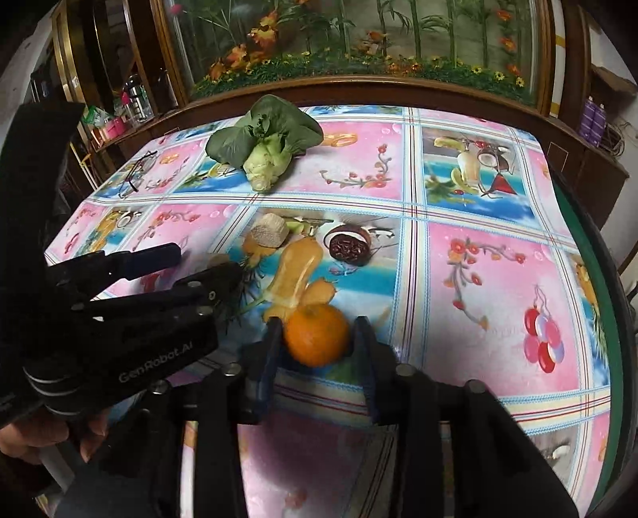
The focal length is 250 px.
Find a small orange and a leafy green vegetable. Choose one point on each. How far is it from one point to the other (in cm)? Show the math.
Small orange: at (318, 330), depth: about 10.4 cm
Leafy green vegetable: at (275, 130), depth: about 21.1 cm
Difference across the image: about 16.2 cm
Depth difference = 21.1 - 10.4 = 10.7 cm
Straight-line distance = sqrt(difference across the image^2 + depth difference^2) = sqrt(16.2^2 + 10.7^2) = 19.4 cm
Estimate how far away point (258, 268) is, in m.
0.159
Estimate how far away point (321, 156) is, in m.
0.244
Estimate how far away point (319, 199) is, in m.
0.200
